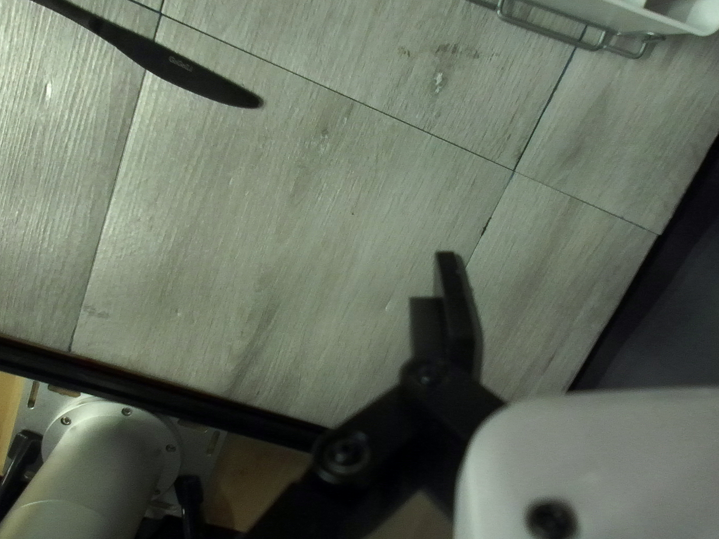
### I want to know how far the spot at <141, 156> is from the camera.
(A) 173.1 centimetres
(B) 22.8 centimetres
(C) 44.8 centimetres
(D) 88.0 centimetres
(C) 44.8 centimetres

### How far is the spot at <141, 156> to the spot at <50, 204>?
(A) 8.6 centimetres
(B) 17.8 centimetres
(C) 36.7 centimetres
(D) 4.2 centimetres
(A) 8.6 centimetres

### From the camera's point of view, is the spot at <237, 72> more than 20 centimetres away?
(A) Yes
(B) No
(A) Yes

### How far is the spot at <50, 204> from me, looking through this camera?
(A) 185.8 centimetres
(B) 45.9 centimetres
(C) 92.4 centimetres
(B) 45.9 centimetres

